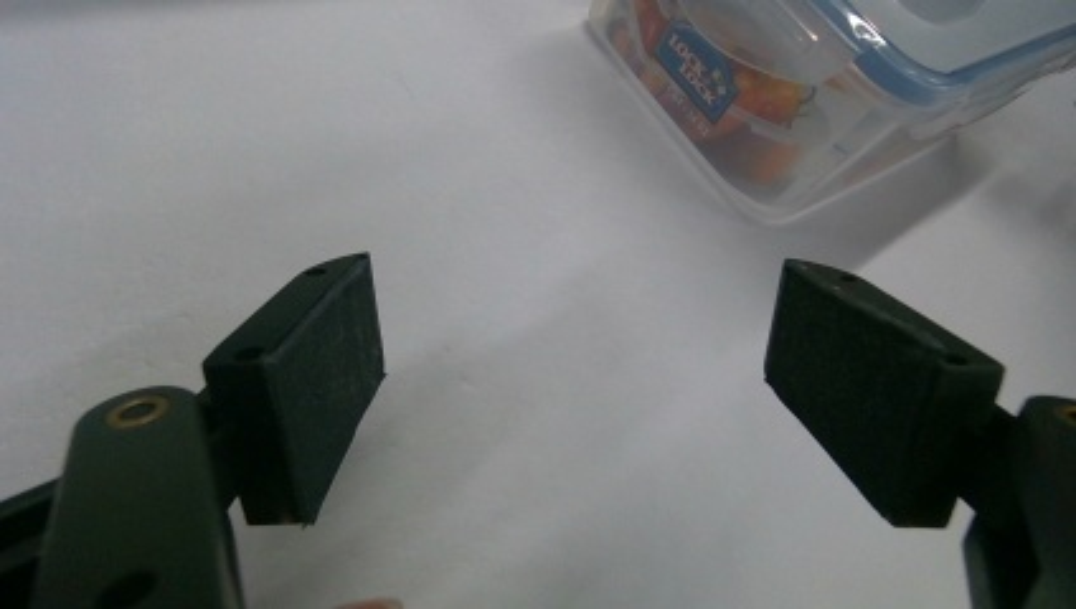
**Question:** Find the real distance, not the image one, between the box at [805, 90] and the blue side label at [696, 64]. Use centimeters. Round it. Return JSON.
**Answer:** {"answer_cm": 4}

